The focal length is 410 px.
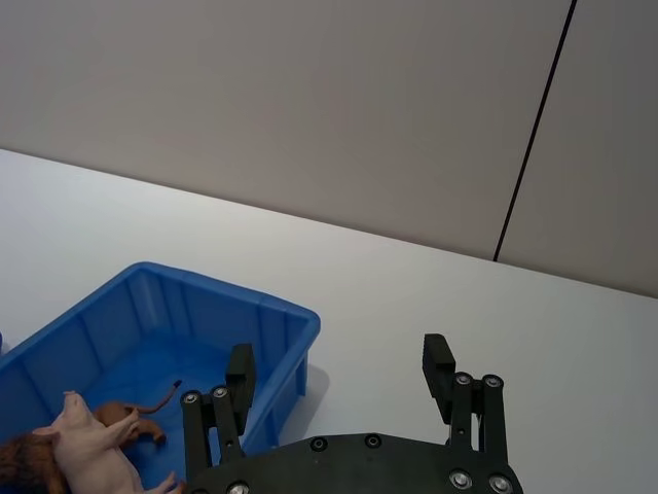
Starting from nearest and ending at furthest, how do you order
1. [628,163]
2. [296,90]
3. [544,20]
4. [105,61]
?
1. [544,20]
2. [628,163]
3. [296,90]
4. [105,61]

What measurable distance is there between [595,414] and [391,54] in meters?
0.390

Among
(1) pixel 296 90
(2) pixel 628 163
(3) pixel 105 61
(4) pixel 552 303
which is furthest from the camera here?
(3) pixel 105 61

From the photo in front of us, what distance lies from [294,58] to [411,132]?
0.540 ft

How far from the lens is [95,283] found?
442 mm

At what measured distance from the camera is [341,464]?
107 millimetres

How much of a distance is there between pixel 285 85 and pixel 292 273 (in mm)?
232

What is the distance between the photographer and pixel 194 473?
0.119 metres

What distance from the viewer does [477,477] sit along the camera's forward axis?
0.334 ft

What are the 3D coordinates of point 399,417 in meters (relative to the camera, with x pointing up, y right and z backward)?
(-0.133, 0.056, -0.316)

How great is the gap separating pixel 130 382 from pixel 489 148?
41.9 cm

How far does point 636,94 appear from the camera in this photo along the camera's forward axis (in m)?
0.364

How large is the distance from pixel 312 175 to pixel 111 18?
1.138 feet

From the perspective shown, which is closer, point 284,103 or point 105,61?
point 284,103

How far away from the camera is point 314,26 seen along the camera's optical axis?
45.3cm

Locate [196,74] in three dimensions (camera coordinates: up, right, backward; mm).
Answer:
(231, -175, -538)

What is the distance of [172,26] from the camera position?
0.520m

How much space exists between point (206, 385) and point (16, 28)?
65.6cm

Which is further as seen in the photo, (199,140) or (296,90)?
(199,140)

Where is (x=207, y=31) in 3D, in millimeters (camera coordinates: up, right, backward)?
(271, -151, -504)

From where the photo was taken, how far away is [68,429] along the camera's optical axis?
0.239 metres

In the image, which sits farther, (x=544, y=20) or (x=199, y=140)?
(x=199, y=140)

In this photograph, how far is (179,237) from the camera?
1.708 ft
